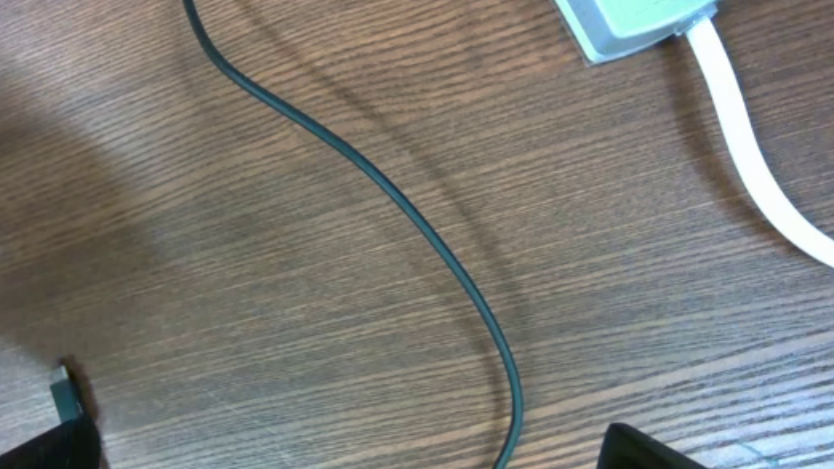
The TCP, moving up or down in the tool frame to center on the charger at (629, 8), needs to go 7.5 centimeters up.
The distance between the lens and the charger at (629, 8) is 16.5 centimeters.
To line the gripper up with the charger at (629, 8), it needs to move 9.0 centimeters right.
